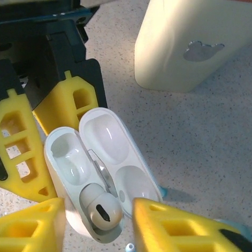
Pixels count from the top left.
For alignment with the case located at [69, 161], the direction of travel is left.
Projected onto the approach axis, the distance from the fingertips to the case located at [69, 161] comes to 2cm.
